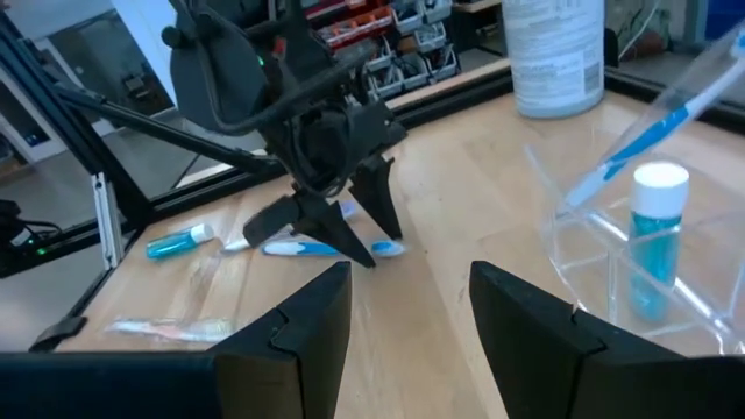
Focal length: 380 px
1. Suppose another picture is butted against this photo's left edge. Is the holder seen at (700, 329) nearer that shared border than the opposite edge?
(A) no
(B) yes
A
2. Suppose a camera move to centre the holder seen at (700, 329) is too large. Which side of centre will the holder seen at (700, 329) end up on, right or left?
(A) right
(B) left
B
